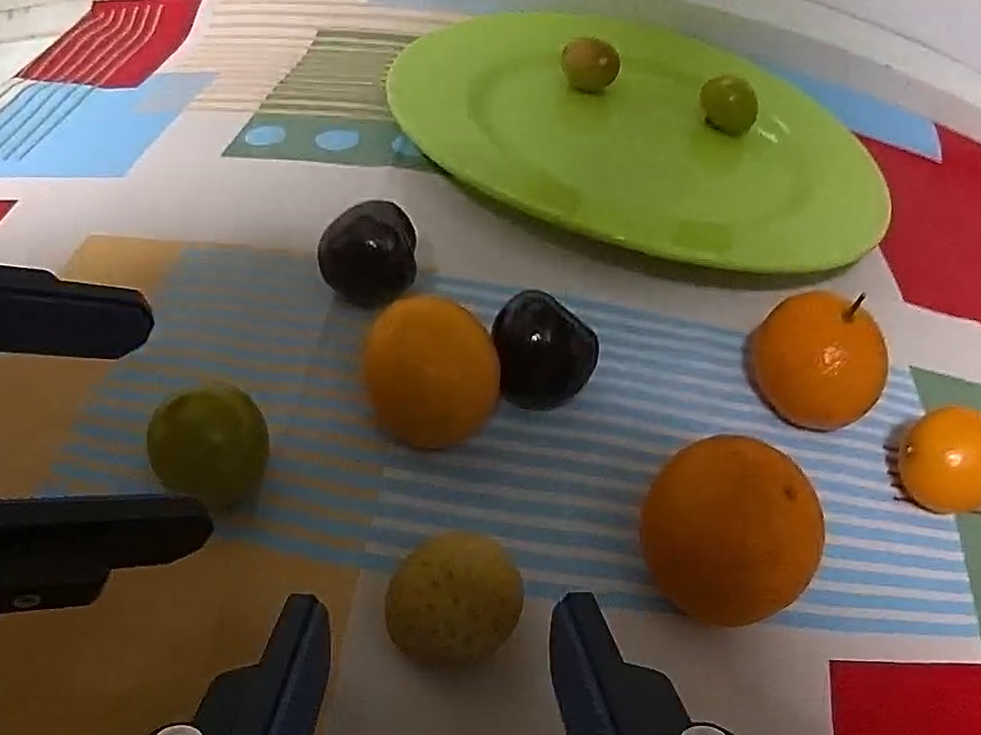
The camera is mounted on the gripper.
Input: How far apart are the green citrus @ (209,444) and the green plate @ (798,209) in real space, point to point?
Output: 0.227 metres
Input: From where the camera stands, is the yellow speckled fruit or the green plate closer?
Output: The yellow speckled fruit
Input: Is the yellow speckled fruit small enough across to fit a 0.01 metres opening?
Output: No
Input: Let me know the depth of the green citrus.
Output: 0.140 metres
